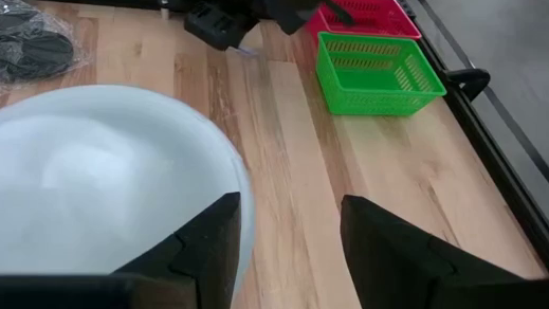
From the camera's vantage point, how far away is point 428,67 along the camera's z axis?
47.7cm

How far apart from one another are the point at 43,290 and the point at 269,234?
31.6 centimetres

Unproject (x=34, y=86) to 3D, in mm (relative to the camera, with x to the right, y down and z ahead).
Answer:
(-279, -79, 380)

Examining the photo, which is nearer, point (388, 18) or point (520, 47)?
point (388, 18)

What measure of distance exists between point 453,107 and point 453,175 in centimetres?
13.1

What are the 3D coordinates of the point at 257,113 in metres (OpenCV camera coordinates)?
(-0.022, -0.052, 0.432)

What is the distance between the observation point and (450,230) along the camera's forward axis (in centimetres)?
39.5

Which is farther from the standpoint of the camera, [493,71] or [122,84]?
[493,71]

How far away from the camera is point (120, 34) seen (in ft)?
1.515

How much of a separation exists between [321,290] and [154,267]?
29.0 centimetres

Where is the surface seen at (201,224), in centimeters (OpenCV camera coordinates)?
(-1.7, 1.6, 8.0)

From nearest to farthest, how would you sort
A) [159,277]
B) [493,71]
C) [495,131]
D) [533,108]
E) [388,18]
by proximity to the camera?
[159,277]
[388,18]
[495,131]
[533,108]
[493,71]

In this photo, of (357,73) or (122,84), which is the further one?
(357,73)

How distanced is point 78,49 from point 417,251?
1.587 feet

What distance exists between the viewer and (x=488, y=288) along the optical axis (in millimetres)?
49

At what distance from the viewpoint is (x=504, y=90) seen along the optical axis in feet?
7.241

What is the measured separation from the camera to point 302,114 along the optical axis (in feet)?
1.474

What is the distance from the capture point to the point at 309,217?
14.35 inches

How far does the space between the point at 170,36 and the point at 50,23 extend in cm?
15.8

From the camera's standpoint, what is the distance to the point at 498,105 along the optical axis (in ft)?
6.898

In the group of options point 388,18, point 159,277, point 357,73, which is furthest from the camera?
point 388,18

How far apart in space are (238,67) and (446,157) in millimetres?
306

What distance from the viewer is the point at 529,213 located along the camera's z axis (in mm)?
415
